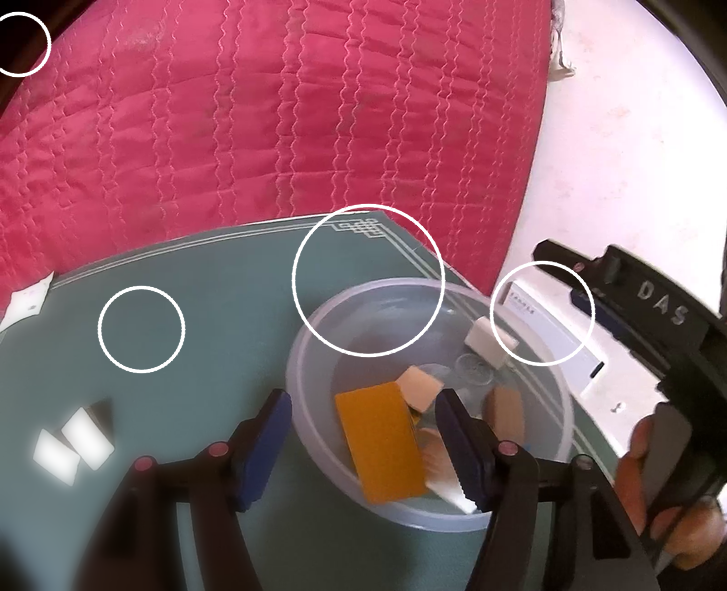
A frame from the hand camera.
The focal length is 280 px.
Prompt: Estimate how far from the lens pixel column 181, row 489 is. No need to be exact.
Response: The depth is 6 centimeters.

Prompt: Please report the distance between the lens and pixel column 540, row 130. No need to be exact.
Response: It's 55 centimeters away.

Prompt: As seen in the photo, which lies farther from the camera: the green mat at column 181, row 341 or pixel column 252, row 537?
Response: The green mat at column 181, row 341 is further.

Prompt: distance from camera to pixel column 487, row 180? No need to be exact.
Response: About 58 centimeters.

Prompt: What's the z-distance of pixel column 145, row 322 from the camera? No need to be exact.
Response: About 23 centimeters from the camera.

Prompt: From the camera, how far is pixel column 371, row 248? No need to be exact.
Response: Looks like 39 centimeters.

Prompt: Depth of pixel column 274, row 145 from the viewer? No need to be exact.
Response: It's 36 centimeters away.

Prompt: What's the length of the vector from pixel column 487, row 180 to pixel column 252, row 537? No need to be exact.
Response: The distance is about 75 centimeters.

